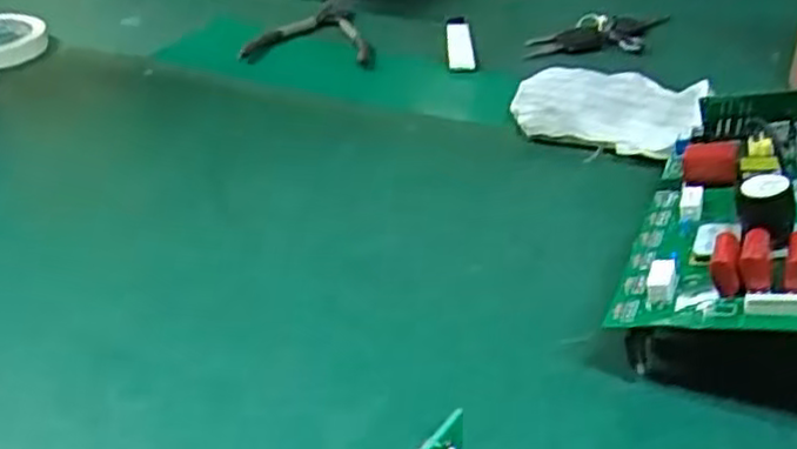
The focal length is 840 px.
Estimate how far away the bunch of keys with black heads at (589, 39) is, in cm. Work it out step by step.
Endpoints: (526, 57), (669, 17)
True size ≈ 13.4 cm
Size in pixels = √((669 - 526)² + (57 - 17)²) = 148 px
Depth = focal length · true size / size in pixels = 840 · 13.4 / 148 = 76.1 cm
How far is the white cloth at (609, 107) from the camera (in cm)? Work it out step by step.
Endpoints: (511, 102), (700, 121)
True size ≈ 13.8 cm
Size in pixels = √((700 - 511)² + (121 - 102)²) = 190 px
Depth = focal length · true size / size in pixels = 840 · 13.8 / 190 = 61.0 cm
